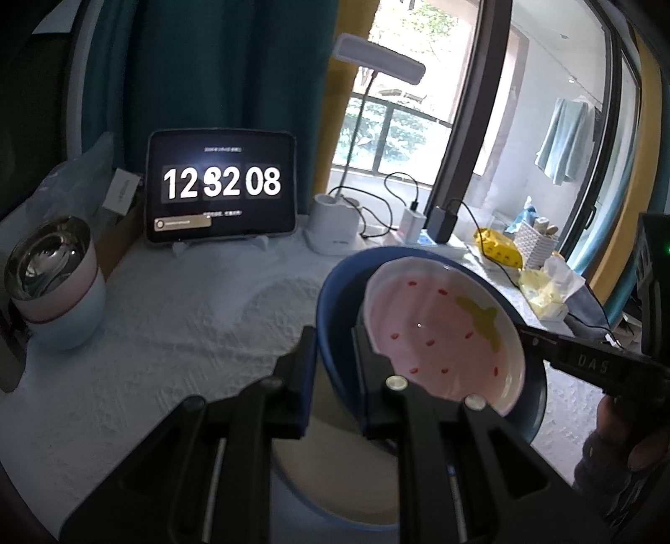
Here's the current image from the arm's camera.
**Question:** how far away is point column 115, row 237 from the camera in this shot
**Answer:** Around 246 mm.

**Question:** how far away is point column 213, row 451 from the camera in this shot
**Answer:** Around 61 mm.

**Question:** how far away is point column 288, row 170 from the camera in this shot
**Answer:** Around 402 mm.

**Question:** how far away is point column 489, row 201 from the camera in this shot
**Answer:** Around 2142 mm.

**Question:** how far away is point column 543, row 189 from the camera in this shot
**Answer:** Around 1768 mm.

